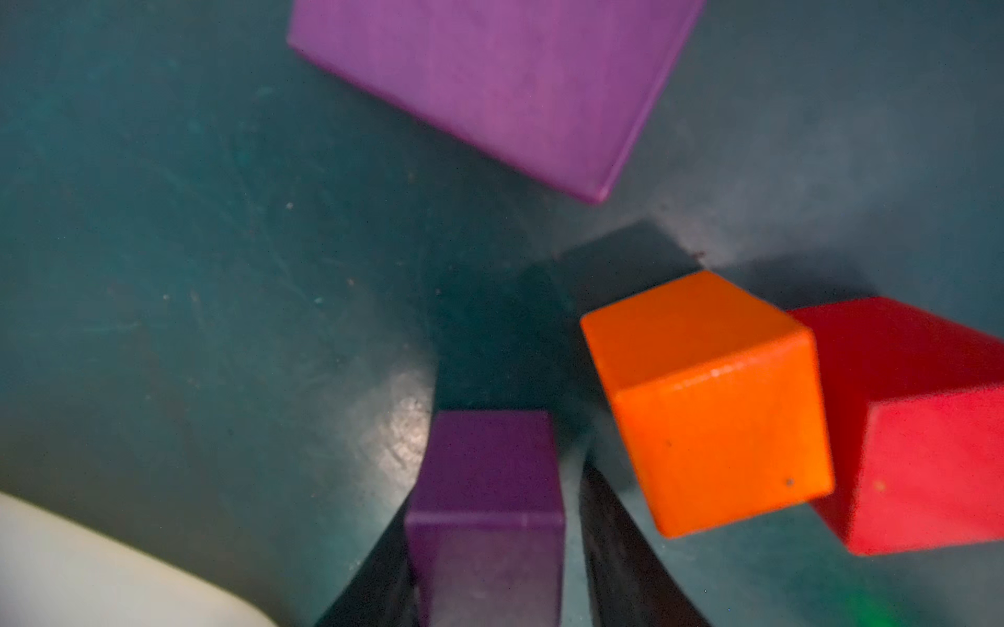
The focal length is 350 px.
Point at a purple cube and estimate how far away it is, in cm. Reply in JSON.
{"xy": [486, 512], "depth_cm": 6.2}
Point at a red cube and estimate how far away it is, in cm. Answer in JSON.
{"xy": [911, 373], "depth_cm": 5.5}
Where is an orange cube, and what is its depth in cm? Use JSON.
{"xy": [706, 360], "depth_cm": 5.2}
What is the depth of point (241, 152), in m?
0.072
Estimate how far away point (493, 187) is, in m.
0.073
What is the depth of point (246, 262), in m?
0.079
